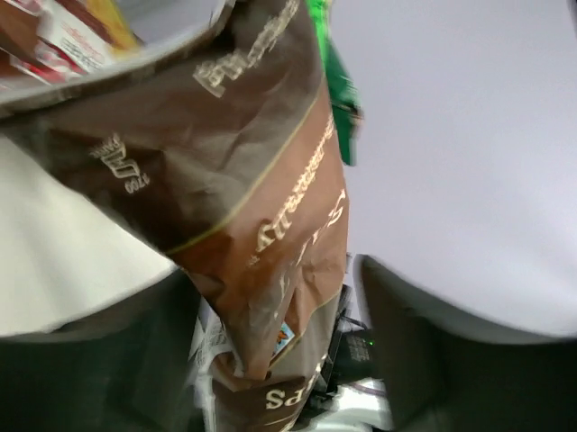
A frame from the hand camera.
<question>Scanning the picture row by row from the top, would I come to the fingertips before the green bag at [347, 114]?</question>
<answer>No.</answer>
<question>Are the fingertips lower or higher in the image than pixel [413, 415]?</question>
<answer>Higher.</answer>
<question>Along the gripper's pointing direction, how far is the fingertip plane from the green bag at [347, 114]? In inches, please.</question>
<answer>14.4 inches.</answer>
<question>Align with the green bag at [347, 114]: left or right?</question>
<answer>Right.</answer>
